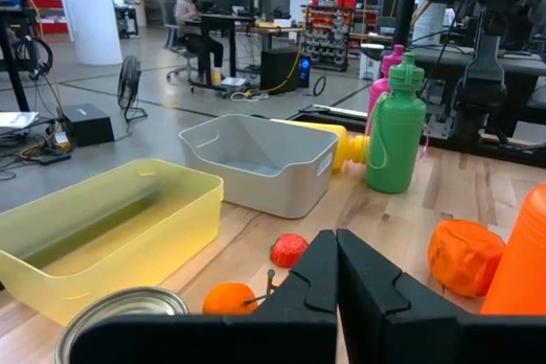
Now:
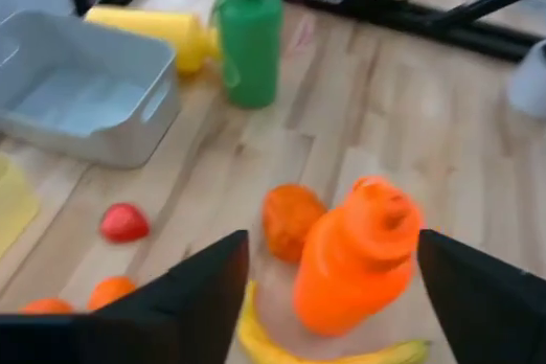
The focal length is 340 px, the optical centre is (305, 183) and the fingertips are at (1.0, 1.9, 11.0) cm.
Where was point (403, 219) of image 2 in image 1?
out of view
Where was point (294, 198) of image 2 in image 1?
[468, 224]
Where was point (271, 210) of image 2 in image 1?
[445, 236]
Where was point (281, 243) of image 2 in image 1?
[464, 261]
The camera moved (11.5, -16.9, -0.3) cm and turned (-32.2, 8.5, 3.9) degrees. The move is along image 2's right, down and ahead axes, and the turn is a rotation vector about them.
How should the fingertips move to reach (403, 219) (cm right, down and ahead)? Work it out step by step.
Same point in image 1: out of view, so can't triangulate
Depth by eye ≈ 17.1 cm
Right of the camera = (x − centre x) × depth ÷ focal length = (403 − 305) × 17.1 ÷ 340 = 4.9 cm
Down from the camera = (y − centre y) × depth ÷ focal length = (219 − 183) × 17.1 ÷ 340 = 1.8 cm
From the fingertips = (right, down, depth) − fingertips = (4.9, 1.8, 17.1) − (1.0, 1.9, 11.0) = (3.9, -0.1, 6.1) cm
Would closing now pinch that exact spot? no
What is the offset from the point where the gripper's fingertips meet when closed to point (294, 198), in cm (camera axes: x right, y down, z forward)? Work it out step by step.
Same point in image 1: (468, 224)
Lens distortion: small
Corrected for the turn = (468, 224) rotated by (32.2, -8.5, -3.9) degrees = (418, 15)
Disparity in y = 15 − 198 = -183 px
Pixels from centre = 15 − 183 = -168 px
Depth = (focal length × move down − pixels from centre × move ahead) ÷ disparity = (340 × (-16.9) − (-168) × (-0.3)) ÷ (-183) = (-5746 − 50.4) ÷ (-183) = -5796.4 ÷ (-183) = 31.7 cm
Right of the camera = (x − centre x) × depth ÷ focal length = (294 − 305) × 31.7 ÷ 340 = -1.0 cm
Down from the camera = (y − centre y) × depth ÷ focal length = (198 − 183) × 31.7 ÷ 340 = 1.4 cm
From the fingertips = (right, down, depth) − fingertips = (-1.0, 1.4, 31.7) − (1.0, 1.9, 11.0) = (-2.0, -0.5, 20.7) cm
Would closing now pinch that exact spot? no
